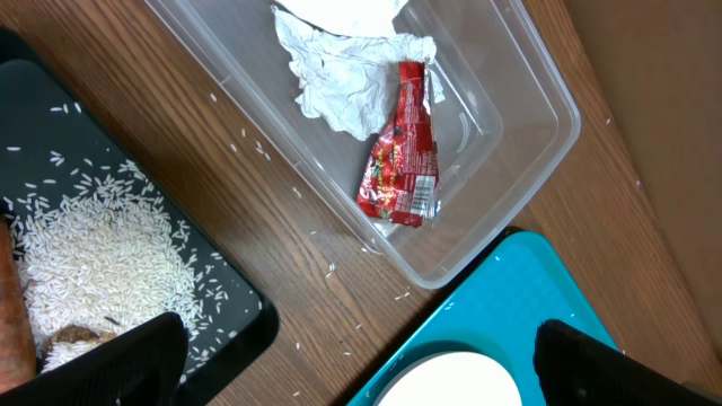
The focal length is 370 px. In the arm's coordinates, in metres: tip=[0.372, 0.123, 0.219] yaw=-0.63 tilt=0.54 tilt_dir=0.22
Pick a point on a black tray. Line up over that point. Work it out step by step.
Black tray: at (41, 130)
Going straight down, the gripper lands at: (260, 228)
Offset right in the picture: about -0.145 m
Offset up in the picture: about 0.071 m
Picture right, in the arm's axes = (cos(yaw), sin(yaw)) = (cos(-0.63), sin(-0.63)) = (0.808, -0.589)
Picture up, in the arm's axes = (-sin(yaw), cos(yaw)) = (0.589, 0.808)
Move = offset right * picture right + offset up * picture up = -0.145 * (0.808, -0.589) + 0.071 * (0.589, 0.808) = (-0.075, 0.143) m
Goal = tip + move = (0.372, 0.123) + (-0.075, 0.143) = (0.297, 0.266) m
Distance to move = sqrt((-0.075)^2 + 0.143^2) = 0.161 m
Lined up already (within 0.02 m)? 0.161 >= 0.02, so no
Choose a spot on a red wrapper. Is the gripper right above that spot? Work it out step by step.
Red wrapper: at (399, 184)
Going straight down, the gripper lands at: (260, 228)
Offset right in the picture: about 0.112 m
Offset up in the picture: about 0.038 m
Picture right, in the arm's axes = (cos(yaw), sin(yaw)) = (cos(-0.63), sin(-0.63)) = (0.808, -0.589)
Picture up, in the arm's axes = (-sin(yaw), cos(yaw)) = (0.589, 0.808)
Move = offset right * picture right + offset up * picture up = 0.112 * (0.808, -0.589) + 0.038 * (0.589, 0.808) = (0.113, -0.035) m
Goal = tip + move = (0.372, 0.123) + (0.113, -0.035) = (0.485, 0.088) m
Distance to move = sqrt(0.113^2 + (-0.035)^2) = 0.118 m
Lined up (within 0.02 m)? 0.118 >= 0.02, so no
